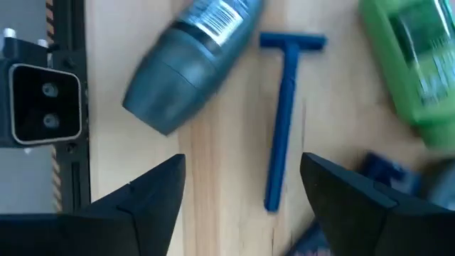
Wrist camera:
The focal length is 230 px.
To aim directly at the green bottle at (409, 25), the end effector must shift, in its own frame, up.
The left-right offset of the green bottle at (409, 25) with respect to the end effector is 8 cm right.
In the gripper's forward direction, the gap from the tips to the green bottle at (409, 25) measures 3 cm.
